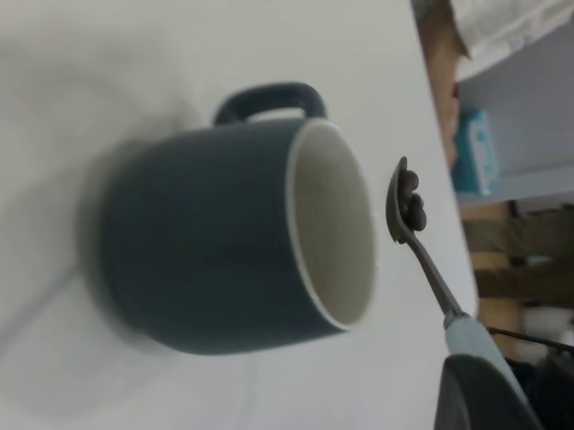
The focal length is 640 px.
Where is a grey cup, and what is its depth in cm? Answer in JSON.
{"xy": [206, 239], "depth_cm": 22.6}
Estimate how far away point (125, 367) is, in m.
0.266
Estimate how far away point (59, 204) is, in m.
0.247
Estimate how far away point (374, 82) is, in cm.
57.3
